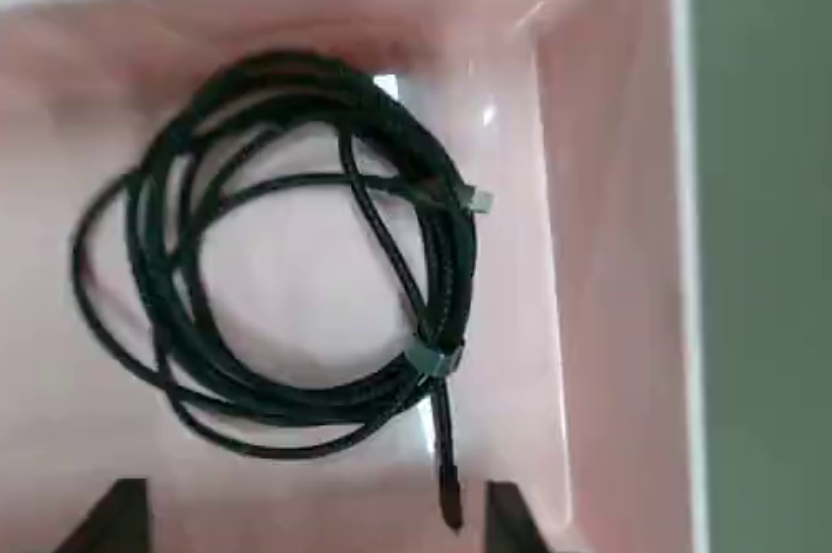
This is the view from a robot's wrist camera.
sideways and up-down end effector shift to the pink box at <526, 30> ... 7.1 centimetres to the right, 13.6 centimetres up
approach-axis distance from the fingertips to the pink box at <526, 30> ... 10.4 centimetres
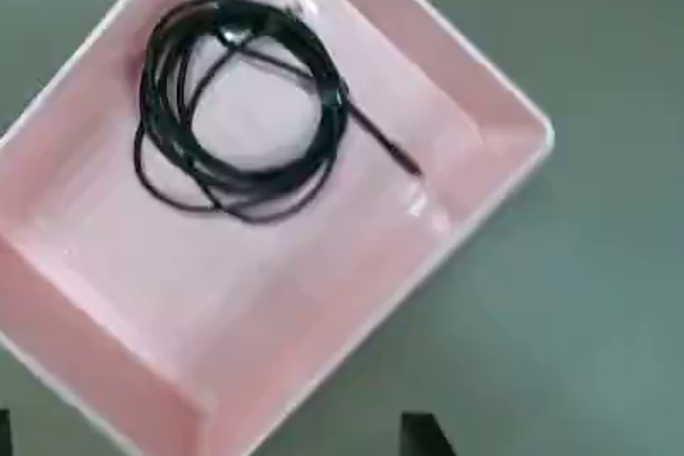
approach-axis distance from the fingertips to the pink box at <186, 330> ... 34.2 centimetres
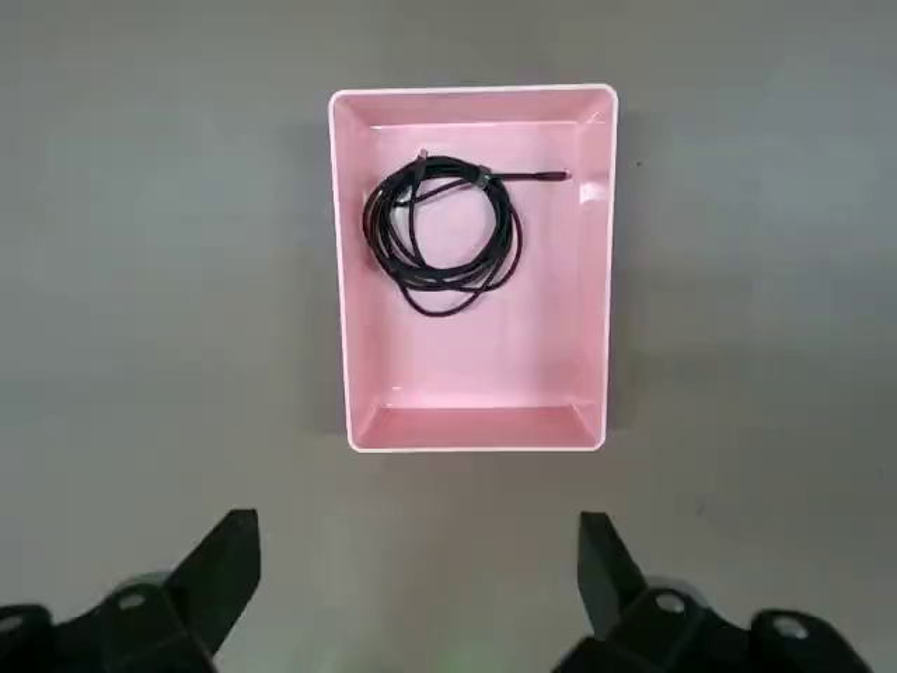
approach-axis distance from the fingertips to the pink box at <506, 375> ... 44.3 centimetres
